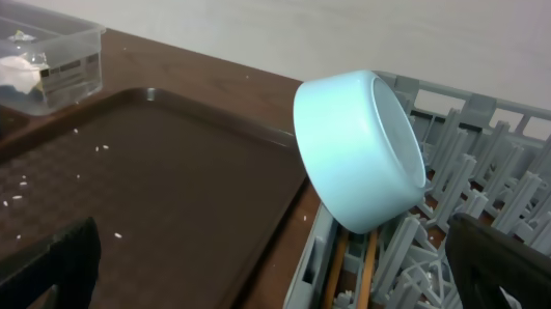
Query: Question for the scene: gripper goes 270 mm ahead in its facing direction — is the grey pegged plastic rack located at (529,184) still beyond it?
Result: no
Query: How much more must the gripper move forward for its fingers to be level with the white bowl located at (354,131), in millimeters? Digits only.
Result: 109
Query: For this frame, decide whether the end effector is aligned with the white bowl to within 30 mm.
Result: no
Query: How far across, left or right, is the grey pegged plastic rack from the jaws, in millimeters? Digits only. Use signs: + is left.
Result: -220
